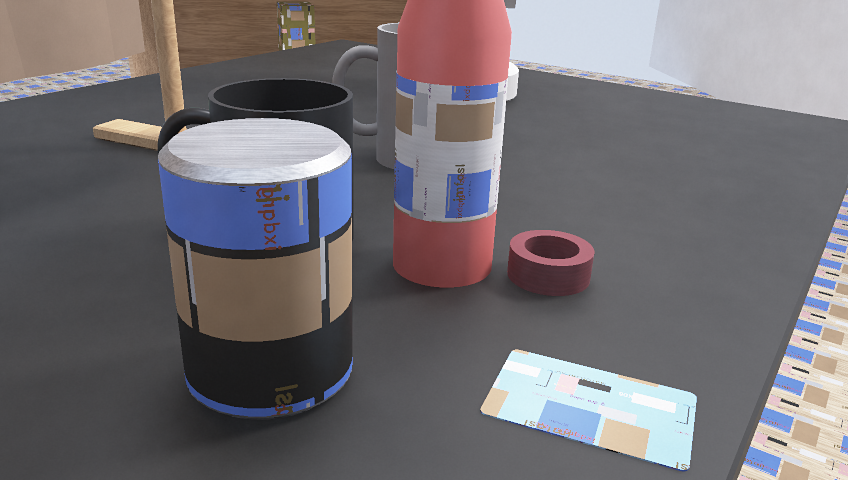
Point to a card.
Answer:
[595,408]

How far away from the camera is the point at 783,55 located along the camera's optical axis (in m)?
3.69

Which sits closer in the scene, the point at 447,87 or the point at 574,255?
the point at 447,87

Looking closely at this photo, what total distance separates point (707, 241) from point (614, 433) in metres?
0.23

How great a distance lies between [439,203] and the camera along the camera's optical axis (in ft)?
1.27

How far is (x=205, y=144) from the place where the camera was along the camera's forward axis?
0.903 feet

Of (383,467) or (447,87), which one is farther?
(447,87)

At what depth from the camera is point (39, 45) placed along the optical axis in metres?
0.46

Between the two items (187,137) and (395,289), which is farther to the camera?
(395,289)

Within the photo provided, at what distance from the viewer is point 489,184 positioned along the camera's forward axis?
1.288 feet

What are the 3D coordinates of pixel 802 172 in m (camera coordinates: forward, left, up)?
(0.620, -0.327, 0.058)

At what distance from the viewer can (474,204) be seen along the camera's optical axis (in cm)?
39.1

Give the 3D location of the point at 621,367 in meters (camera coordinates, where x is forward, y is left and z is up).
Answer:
(0.342, -0.094, -0.061)

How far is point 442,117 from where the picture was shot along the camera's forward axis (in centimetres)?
36.7

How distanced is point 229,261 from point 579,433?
0.16 metres

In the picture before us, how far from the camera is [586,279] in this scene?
409mm

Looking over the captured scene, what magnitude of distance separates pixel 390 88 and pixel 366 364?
28.7cm

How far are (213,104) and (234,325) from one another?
6.80 inches
